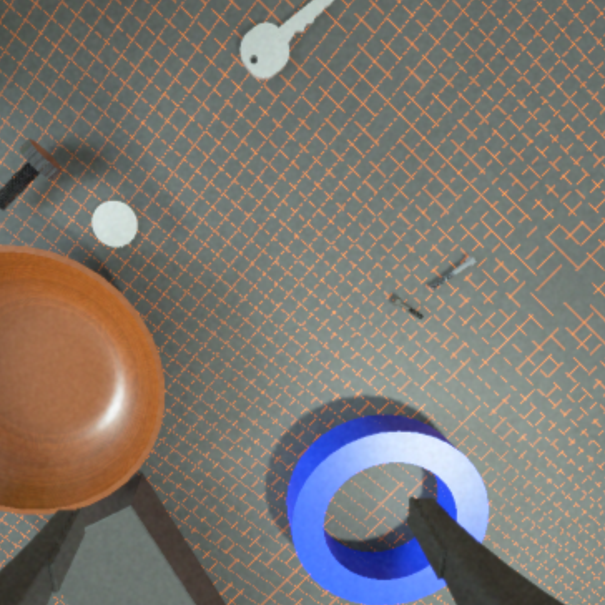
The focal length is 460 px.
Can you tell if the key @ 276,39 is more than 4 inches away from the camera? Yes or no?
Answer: Yes.
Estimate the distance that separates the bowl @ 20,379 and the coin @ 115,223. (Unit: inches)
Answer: 4.0 inches.
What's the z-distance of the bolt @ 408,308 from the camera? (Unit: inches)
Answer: 10.2 inches.
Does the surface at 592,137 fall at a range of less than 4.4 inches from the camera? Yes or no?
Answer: No.
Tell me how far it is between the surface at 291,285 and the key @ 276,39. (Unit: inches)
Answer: 4.6 inches.
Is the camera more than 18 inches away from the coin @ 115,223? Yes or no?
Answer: No.
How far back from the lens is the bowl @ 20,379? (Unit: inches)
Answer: 9.1 inches.
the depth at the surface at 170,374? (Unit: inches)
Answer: 9.8 inches.
